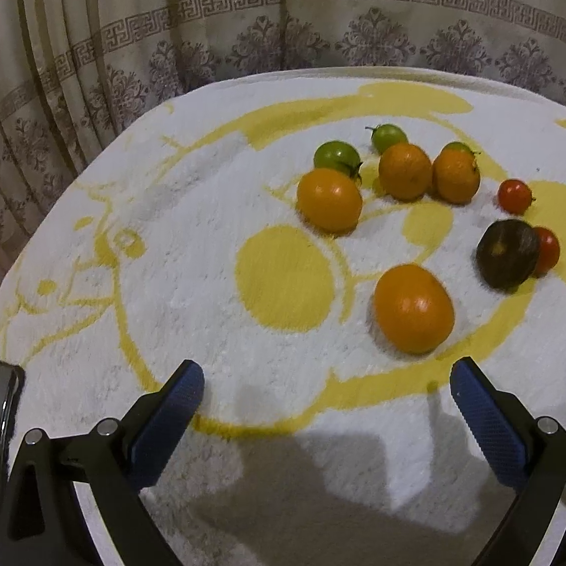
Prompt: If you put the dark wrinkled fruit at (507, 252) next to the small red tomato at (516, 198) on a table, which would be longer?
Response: dark wrinkled fruit

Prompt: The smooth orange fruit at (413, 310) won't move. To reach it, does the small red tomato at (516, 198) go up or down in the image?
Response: down

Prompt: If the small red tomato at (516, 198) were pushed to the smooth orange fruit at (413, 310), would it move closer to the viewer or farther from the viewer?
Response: closer

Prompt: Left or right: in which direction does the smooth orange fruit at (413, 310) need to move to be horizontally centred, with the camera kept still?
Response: left

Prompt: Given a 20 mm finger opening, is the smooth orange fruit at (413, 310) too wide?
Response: yes

